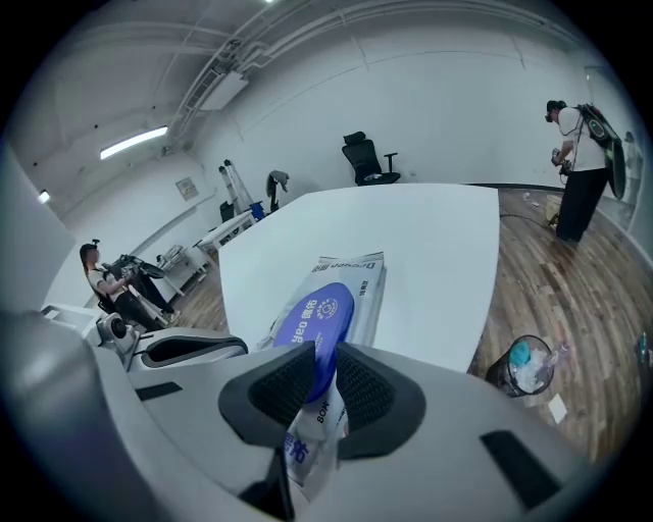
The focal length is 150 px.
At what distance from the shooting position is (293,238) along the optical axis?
417 mm

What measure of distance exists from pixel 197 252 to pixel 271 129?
2.963 m

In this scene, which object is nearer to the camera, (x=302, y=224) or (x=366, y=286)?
(x=366, y=286)

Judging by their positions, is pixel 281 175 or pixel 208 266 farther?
pixel 208 266

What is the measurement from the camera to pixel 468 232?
0.652 feet

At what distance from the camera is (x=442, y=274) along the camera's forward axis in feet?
0.547

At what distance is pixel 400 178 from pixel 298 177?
5.820ft

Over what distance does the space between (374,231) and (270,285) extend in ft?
0.756

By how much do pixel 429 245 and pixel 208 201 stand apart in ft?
15.078

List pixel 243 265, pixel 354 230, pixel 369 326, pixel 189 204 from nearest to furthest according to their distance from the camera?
pixel 369 326 < pixel 354 230 < pixel 243 265 < pixel 189 204

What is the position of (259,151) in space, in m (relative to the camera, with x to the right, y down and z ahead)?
(-1.305, -2.173, 2.388)

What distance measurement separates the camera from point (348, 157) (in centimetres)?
191.6

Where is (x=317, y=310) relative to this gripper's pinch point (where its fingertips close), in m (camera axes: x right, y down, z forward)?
(-0.002, -0.014, 0.024)

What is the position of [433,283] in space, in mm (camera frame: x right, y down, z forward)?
(126, 22, 164)

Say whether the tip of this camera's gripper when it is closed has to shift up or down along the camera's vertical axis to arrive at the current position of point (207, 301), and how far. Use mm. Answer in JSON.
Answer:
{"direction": "down", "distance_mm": 493}

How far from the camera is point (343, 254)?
0.914 feet

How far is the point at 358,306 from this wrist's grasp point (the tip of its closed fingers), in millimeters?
57

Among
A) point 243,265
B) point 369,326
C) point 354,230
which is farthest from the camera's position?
point 243,265

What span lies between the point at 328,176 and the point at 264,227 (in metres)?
2.289

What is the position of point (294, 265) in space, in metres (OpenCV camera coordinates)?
(-0.068, 0.000, 0.305)

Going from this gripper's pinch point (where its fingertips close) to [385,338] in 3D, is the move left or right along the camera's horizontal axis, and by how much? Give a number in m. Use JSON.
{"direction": "right", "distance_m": 0.063}

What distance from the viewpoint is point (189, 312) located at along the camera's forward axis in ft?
6.257

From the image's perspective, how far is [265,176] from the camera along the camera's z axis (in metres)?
2.721

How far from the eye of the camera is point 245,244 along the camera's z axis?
553mm

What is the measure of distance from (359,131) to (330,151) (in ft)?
1.841

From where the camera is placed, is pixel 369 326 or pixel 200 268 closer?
pixel 369 326

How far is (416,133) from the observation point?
158.7 cm
